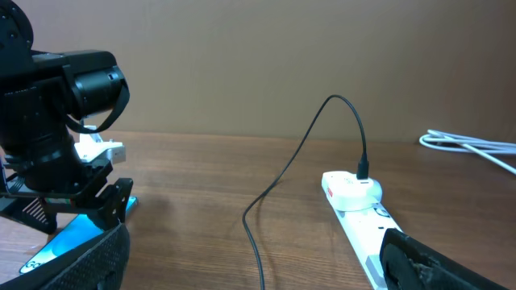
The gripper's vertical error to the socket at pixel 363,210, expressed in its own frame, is 15.5 cm down.
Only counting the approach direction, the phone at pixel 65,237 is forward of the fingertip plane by 18.1 cm.
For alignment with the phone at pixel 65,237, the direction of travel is left.
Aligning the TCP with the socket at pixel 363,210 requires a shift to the right.
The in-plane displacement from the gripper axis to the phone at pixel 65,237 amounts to 24.6 cm left and 17.7 cm down.
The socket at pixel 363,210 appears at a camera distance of 35.0 cm.
